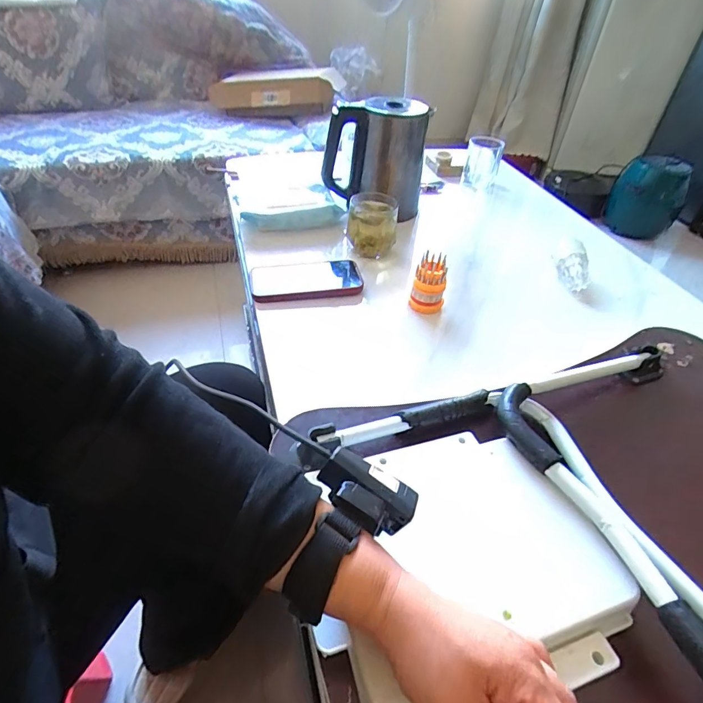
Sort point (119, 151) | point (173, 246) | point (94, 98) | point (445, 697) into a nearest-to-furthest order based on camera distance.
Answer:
point (445, 697) → point (119, 151) → point (173, 246) → point (94, 98)

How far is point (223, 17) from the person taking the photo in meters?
1.727

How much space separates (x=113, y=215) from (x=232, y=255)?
37.4 cm

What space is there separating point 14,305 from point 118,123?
1.615 meters

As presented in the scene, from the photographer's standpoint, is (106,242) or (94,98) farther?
(94,98)

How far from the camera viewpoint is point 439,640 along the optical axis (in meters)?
0.238

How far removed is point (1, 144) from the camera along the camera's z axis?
4.359 ft

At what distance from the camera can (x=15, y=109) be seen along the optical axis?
1.489m

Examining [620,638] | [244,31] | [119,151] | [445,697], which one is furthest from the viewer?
[244,31]

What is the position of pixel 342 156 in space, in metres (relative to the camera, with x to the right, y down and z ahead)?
(-0.020, -0.454, 1.021)

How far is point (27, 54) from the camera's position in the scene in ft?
4.873

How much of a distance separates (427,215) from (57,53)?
1472 mm

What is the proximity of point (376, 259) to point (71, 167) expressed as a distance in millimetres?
1030

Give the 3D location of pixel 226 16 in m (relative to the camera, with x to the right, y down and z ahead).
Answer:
(-0.495, -1.322, 1.735)

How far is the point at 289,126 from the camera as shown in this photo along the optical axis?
1659 mm

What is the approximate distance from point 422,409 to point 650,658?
0.254m

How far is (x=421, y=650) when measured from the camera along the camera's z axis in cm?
23.7

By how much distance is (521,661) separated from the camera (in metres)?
0.232

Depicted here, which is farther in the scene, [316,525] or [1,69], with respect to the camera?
[1,69]

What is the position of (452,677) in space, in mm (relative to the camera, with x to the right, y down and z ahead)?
(53, 171, 230)

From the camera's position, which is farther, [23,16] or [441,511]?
[23,16]

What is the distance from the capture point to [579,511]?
36.5 centimetres

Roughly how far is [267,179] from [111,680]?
1.051m
